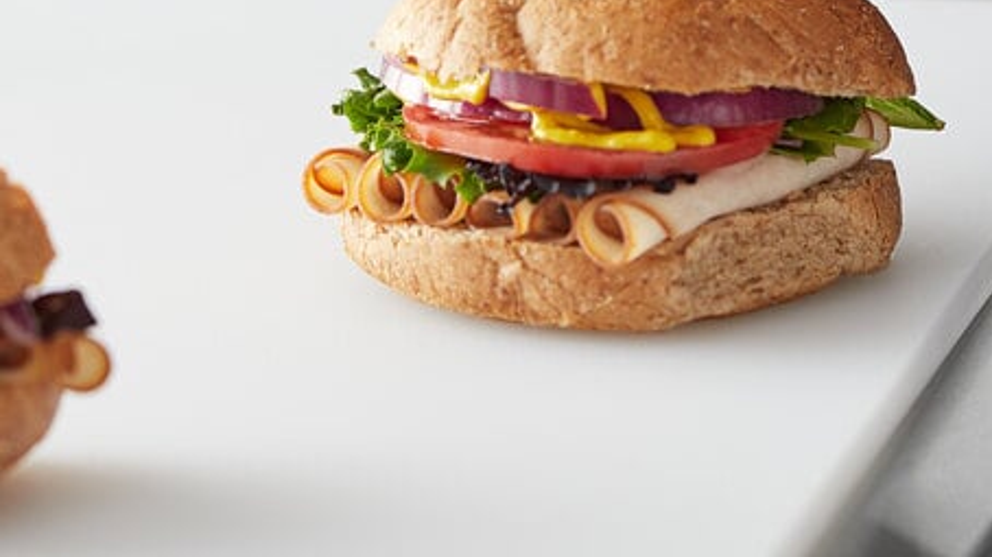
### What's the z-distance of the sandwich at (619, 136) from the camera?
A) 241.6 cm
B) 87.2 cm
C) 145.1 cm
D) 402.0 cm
B) 87.2 cm

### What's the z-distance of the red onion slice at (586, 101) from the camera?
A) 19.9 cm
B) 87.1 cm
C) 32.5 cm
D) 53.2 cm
B) 87.1 cm

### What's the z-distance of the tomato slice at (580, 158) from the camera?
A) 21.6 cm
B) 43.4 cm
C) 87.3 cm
C) 87.3 cm

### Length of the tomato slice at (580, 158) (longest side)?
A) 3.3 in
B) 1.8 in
A) 3.3 in

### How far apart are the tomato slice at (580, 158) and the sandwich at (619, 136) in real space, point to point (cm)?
1.0 cm.

